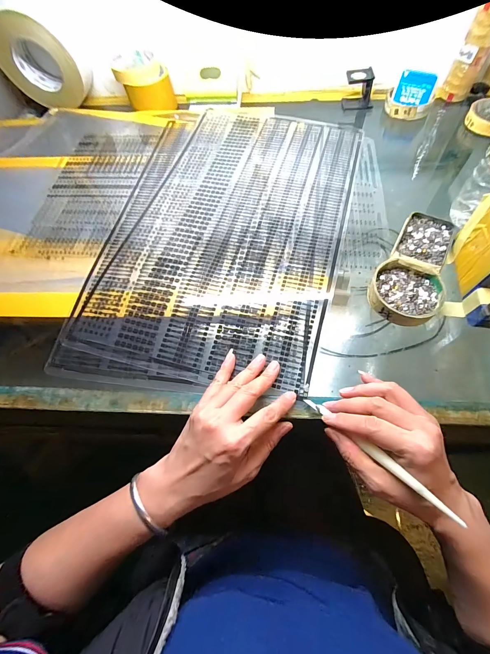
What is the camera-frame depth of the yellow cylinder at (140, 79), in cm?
52.1
